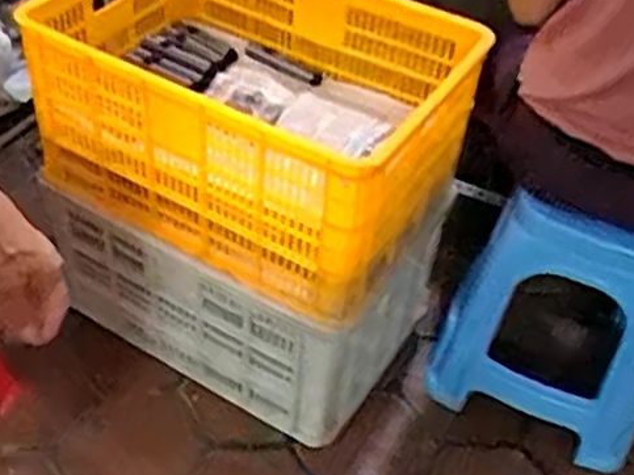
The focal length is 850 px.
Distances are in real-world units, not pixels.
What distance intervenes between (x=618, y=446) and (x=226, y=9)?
100.1cm

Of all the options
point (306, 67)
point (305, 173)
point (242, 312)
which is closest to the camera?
point (305, 173)

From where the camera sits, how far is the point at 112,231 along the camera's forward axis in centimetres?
141.3

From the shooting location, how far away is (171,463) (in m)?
1.41

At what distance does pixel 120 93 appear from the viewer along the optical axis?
3.955 ft

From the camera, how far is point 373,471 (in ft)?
4.62

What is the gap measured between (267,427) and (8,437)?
16.63 inches

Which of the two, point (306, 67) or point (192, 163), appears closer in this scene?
point (192, 163)

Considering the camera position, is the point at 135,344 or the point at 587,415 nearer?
the point at 587,415

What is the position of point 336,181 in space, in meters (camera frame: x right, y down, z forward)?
(0.024, -0.069, 1.056)

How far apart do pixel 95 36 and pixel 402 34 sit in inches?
19.83

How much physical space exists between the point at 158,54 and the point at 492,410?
0.85m

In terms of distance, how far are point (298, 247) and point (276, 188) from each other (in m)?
0.10

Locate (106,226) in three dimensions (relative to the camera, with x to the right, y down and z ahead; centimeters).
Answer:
(-35.1, -1.9, 141.1)

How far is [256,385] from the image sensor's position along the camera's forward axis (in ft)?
4.68

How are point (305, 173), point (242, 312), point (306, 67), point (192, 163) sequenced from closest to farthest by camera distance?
point (305, 173) → point (192, 163) → point (242, 312) → point (306, 67)

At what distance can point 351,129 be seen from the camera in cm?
144.7

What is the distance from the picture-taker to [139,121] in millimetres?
1222

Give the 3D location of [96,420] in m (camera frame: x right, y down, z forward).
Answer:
(-0.374, 0.310, 1.443)

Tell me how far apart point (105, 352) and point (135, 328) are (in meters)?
0.07

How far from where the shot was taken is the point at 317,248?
1.15 meters

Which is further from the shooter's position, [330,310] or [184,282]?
[184,282]

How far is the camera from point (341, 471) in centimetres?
140.7
